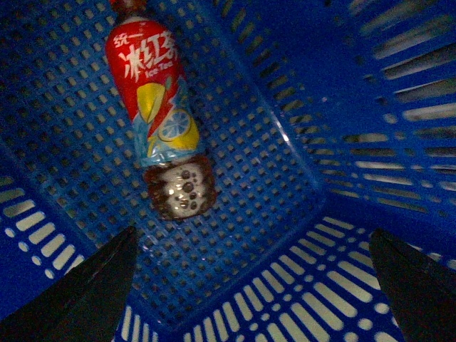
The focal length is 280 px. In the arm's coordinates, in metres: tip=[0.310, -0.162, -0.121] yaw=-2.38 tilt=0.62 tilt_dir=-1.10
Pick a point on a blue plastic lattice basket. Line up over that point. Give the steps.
Blue plastic lattice basket: at (399, 106)
Where the gripper would land: (199, 209)
Error right in the picture ≈ 0.122 m
Error up in the picture ≈ 0.076 m
Picture right, in the arm's axes = (cos(yaw), sin(yaw)) = (cos(-2.38), sin(-2.38)) = (-0.724, -0.690)
Picture up, in the arm's axes = (-sin(yaw), cos(yaw)) = (0.690, -0.724)
Move = error right · picture right + error up · picture up = 0.122 · (-0.724, -0.690) + 0.076 · (0.690, -0.724) = (-0.036, -0.139) m
Target = tip + move = (0.310, -0.162) + (-0.036, -0.139) = (0.274, -0.301) m
Distance to move = √((-0.036)² + (-0.139)²) = 0.144 m
Lined up to begin with (within 0.02 m)? 0.144 ≥ 0.02, so no
